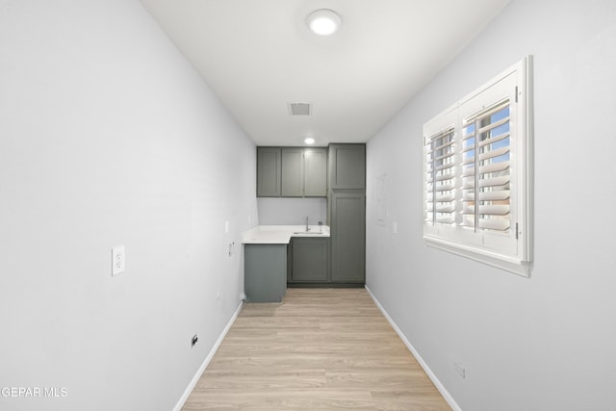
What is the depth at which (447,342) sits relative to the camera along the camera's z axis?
2.05 metres

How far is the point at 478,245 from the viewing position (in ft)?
5.42

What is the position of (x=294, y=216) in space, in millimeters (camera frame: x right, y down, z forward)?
(-262, 198, 5379)

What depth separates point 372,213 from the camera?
4.37 meters

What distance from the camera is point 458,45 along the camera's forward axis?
1.84 m

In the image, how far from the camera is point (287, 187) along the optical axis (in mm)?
5066

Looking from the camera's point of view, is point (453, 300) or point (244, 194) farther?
point (244, 194)

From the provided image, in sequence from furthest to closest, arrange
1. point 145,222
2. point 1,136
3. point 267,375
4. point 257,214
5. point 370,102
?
point 257,214 > point 370,102 > point 267,375 > point 145,222 > point 1,136

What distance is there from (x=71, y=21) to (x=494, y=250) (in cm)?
210

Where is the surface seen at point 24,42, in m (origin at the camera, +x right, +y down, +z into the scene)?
(-0.86, -0.49, 0.87)

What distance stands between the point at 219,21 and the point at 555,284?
209 cm

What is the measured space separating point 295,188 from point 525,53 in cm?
394

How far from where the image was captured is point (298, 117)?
11.1ft

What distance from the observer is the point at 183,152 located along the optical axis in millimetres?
2014

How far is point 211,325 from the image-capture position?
8.61 feet

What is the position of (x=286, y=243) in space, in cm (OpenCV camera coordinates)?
(-30, 52, 397)

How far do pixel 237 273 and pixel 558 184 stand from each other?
3.27 m

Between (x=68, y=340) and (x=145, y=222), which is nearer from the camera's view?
(x=68, y=340)

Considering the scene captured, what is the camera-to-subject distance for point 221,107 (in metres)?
2.94

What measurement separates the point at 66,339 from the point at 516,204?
1936 mm

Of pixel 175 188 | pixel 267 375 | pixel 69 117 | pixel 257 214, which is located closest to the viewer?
pixel 69 117

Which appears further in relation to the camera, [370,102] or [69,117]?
[370,102]

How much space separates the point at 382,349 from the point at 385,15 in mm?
2729
